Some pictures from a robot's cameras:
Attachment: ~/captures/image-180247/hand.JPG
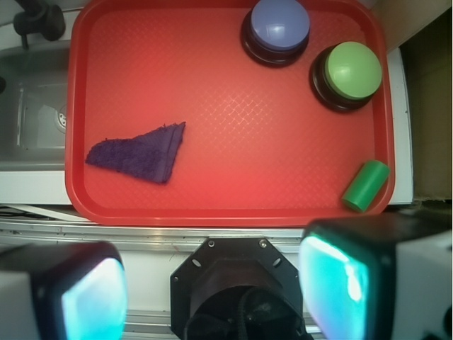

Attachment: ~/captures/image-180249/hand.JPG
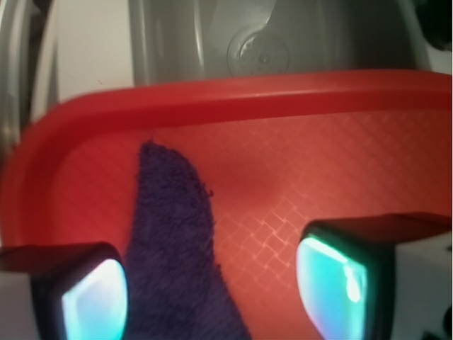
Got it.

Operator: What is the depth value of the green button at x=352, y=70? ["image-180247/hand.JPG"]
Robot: Around 10.7 inches.
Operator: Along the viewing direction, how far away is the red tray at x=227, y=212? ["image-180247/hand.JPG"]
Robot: Around 11.3 inches.
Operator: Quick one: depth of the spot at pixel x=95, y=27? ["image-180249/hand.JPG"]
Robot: Around 4.7 inches.
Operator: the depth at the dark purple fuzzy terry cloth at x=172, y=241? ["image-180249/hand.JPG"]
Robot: Around 4.2 inches.
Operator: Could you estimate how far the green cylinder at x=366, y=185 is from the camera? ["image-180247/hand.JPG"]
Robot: Around 10.9 inches.
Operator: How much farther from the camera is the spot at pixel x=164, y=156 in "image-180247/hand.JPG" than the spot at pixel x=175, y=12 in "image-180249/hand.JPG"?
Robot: 6.3 inches.
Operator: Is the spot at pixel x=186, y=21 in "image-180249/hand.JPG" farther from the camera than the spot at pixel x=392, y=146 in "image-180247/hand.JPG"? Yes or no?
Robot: No.
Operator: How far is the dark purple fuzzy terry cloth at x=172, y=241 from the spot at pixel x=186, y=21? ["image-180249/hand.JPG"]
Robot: Around 4.5 inches.
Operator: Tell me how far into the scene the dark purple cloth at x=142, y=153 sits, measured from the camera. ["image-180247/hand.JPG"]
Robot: Around 11.1 inches.
